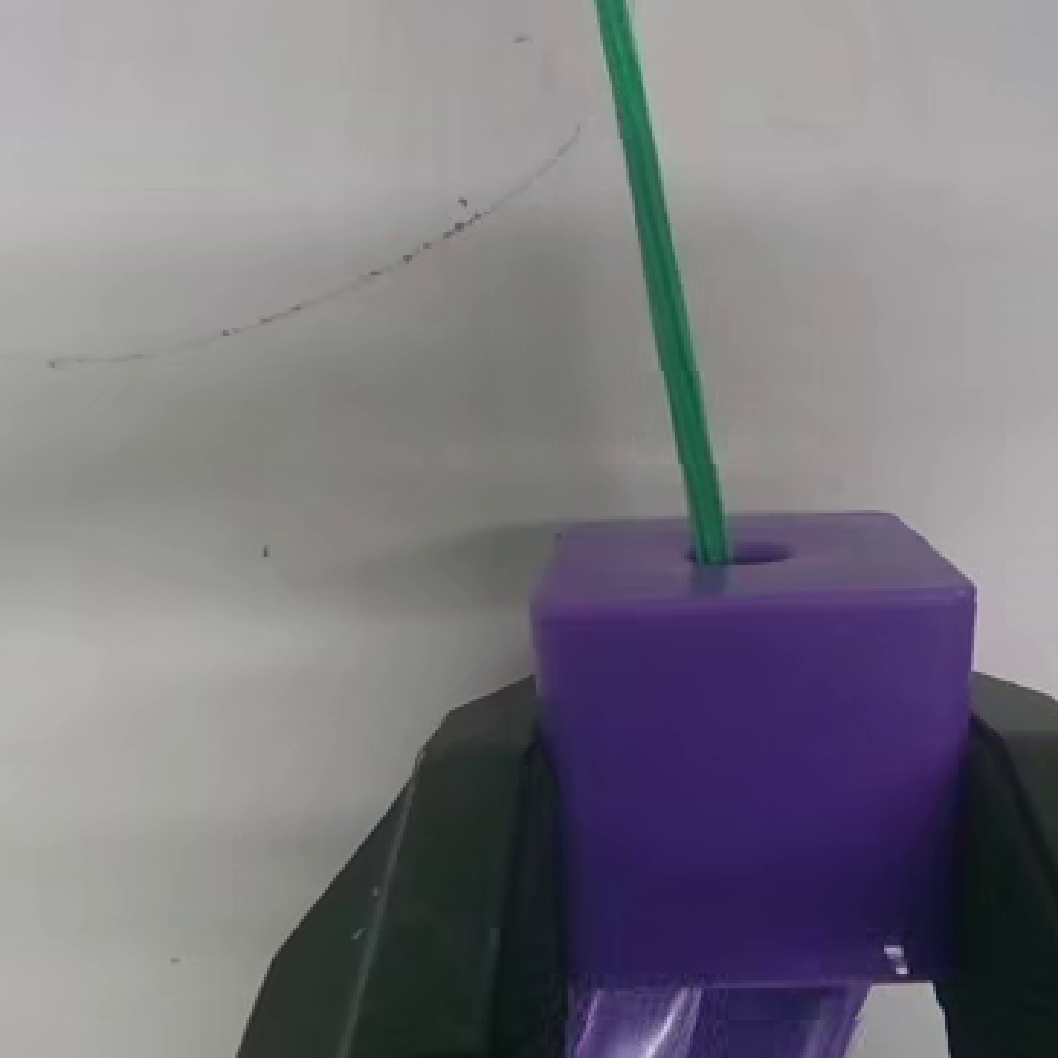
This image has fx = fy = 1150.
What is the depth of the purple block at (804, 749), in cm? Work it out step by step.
Physical size ~ 2.8 cm
Opposite edges: (551, 754), (962, 747)
Size in pixels = sqrt((962 - 551)**2 + (754 - 747)**2) = 411 px
Depth = focal length * physical size / size in pixels = 1150 * 2.8 / 411 = 7.8 cm
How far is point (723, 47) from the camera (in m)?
0.100
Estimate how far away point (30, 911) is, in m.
0.121
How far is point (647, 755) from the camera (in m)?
0.078
